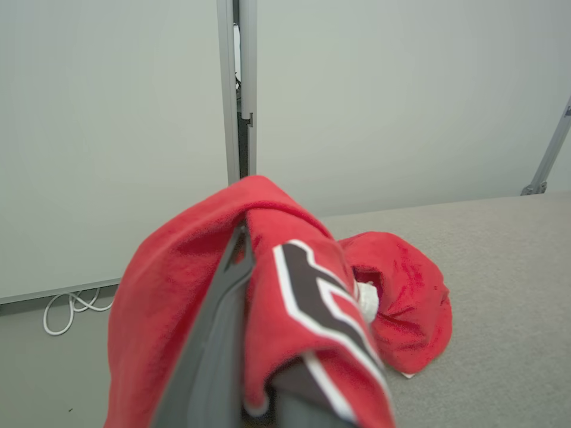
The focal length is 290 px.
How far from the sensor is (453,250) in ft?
1.48

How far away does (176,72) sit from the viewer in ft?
1.86

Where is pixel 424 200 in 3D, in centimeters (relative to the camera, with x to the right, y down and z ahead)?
(45.7, -4.4, 99.0)

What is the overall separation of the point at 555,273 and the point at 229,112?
63.0cm

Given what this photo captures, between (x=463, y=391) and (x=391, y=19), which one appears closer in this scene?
(x=463, y=391)

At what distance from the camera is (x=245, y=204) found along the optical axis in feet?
0.28

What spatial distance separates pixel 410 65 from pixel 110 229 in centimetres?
84.3

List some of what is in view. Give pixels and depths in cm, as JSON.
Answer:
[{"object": "plain red garment", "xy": [405, 310], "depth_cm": 26.4}]

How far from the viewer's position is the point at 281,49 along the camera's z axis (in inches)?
24.03

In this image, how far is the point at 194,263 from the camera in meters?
0.09

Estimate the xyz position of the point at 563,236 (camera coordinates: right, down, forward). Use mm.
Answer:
(458, 37, 495)

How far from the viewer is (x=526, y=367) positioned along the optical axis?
29.1 centimetres

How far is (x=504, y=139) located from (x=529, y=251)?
67.5cm

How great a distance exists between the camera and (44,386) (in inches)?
22.48

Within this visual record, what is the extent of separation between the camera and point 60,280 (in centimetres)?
70.2

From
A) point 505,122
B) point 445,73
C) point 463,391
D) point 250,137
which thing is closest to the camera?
point 463,391

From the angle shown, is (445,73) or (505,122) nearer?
(445,73)

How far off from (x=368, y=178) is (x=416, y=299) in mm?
638
